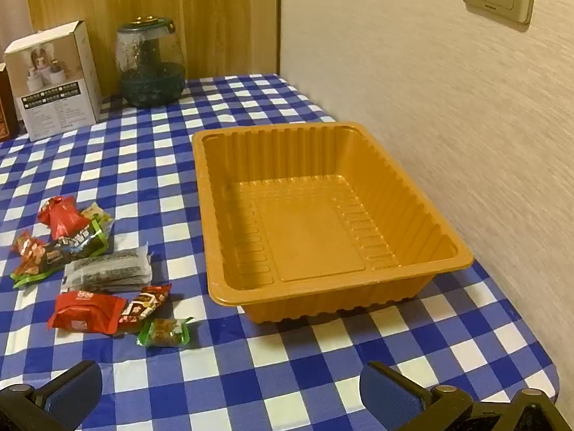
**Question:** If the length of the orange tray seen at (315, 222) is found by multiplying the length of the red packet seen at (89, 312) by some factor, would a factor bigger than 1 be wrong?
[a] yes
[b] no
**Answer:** b

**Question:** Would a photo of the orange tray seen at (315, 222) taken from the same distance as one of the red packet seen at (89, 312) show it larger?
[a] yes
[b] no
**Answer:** a

